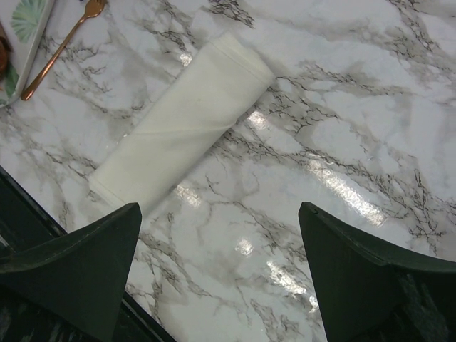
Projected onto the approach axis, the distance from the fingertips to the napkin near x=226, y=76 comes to 20.7 cm.
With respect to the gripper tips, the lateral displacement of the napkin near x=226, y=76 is 0.4 cm to the right.
